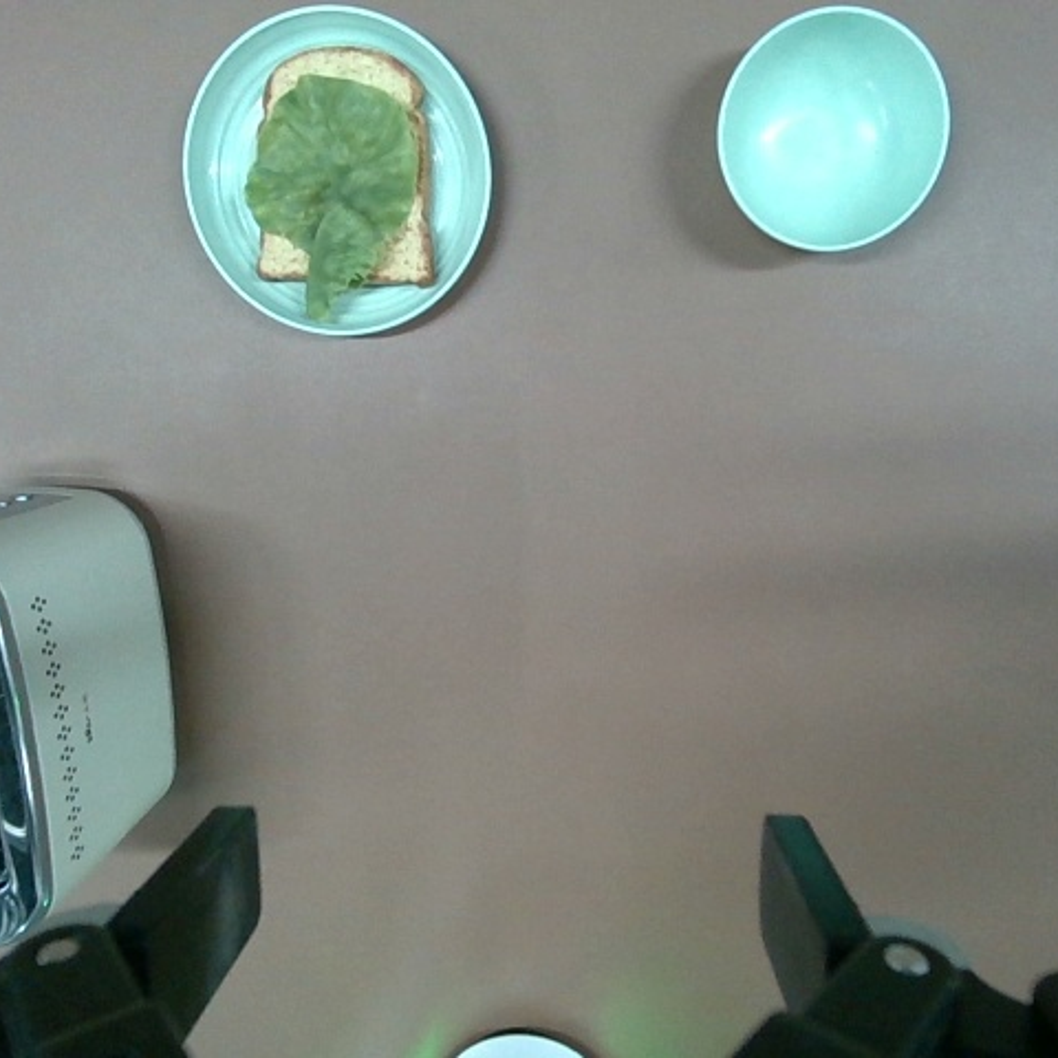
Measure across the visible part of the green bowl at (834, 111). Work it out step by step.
Physical size ≈ 13.5 cm
Edge pixels: (719, 128), (948, 128)
Size in the image = 948 - 719 = 229 px
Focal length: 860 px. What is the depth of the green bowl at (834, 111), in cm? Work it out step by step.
Depth = focal length × physical size / size in the image = 860 × 13.5 / 229 = 50.7 cm
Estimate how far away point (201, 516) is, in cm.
62.0
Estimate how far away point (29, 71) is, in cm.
56.1
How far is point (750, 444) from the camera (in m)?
0.594
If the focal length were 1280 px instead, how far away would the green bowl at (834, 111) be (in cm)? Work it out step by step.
Depth = focal length × physical size / size in the image = 1280 × 13.5 / 229 = 75.5 cm
